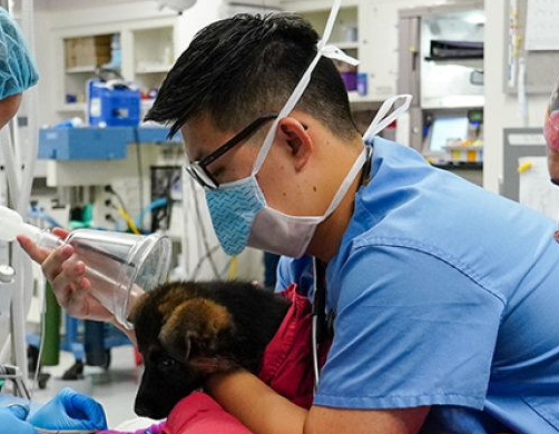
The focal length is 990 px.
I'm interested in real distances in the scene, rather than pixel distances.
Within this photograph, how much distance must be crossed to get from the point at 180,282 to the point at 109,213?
4.58 m

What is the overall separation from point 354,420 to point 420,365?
0.11 meters

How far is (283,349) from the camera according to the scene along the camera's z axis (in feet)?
5.05

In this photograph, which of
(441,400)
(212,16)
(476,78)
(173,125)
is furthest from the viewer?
(212,16)

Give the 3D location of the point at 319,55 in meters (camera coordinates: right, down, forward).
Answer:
(0.06, -0.25, 1.52)

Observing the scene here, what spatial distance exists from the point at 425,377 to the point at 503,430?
157 mm

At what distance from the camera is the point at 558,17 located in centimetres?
379

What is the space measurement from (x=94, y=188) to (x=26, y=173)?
3.71 metres

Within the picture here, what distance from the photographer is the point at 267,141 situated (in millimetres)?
1465

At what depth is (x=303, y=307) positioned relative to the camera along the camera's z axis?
1.58 metres

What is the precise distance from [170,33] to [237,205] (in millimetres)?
8008

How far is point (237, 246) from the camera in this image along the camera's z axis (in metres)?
1.58

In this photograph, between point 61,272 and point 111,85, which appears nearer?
point 61,272

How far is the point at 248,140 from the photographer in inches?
58.1

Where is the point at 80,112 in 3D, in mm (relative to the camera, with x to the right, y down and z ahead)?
(-2055, -1077, 10171)

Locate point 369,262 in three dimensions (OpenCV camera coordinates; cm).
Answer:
(12, 6, 134)

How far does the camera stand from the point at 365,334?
130cm

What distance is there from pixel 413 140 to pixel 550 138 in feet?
16.9

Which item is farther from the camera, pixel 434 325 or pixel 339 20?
pixel 339 20

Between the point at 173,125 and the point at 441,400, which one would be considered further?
the point at 173,125

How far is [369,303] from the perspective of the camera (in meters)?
1.32

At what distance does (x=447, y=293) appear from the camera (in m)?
1.31

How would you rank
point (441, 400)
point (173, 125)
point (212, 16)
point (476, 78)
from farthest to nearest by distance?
point (212, 16)
point (476, 78)
point (173, 125)
point (441, 400)
